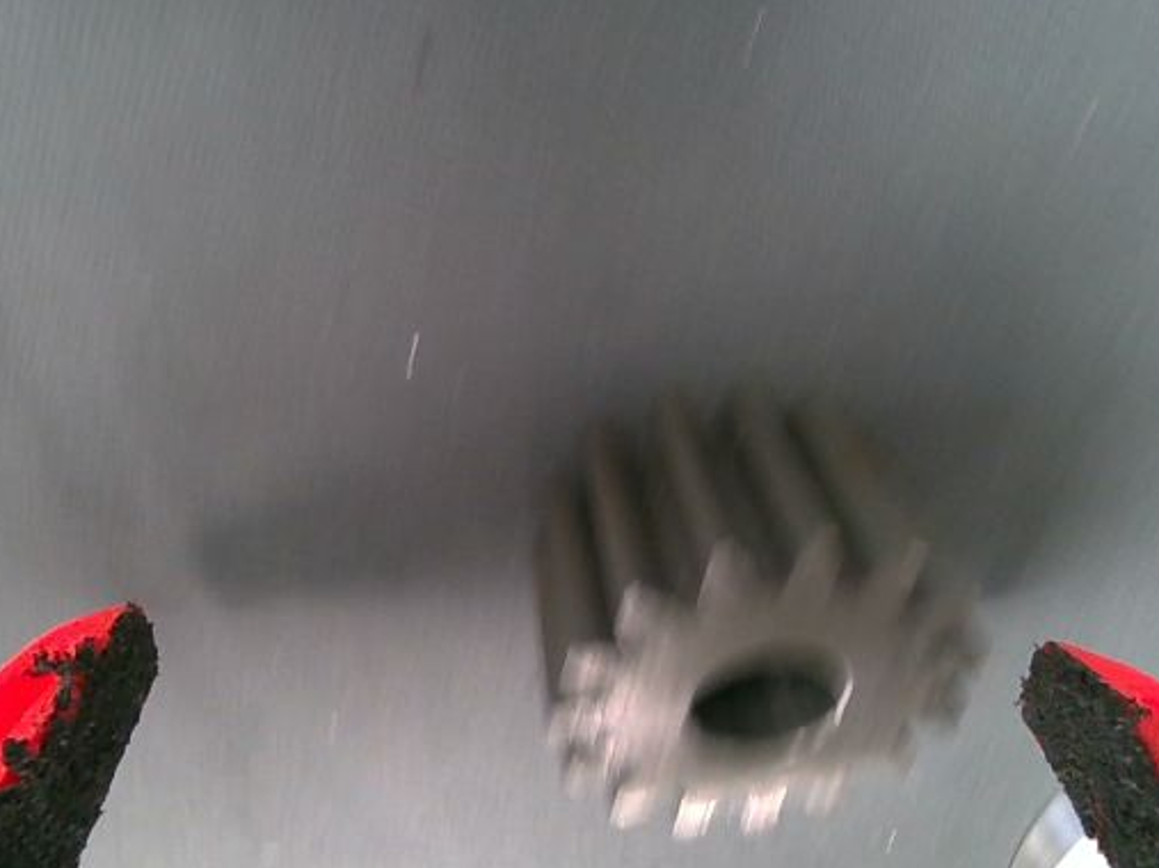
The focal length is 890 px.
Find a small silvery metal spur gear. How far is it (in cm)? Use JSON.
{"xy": [757, 633], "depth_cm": 7.9}
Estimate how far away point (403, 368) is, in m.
0.09
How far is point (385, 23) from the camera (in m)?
0.07
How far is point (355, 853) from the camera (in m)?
0.14
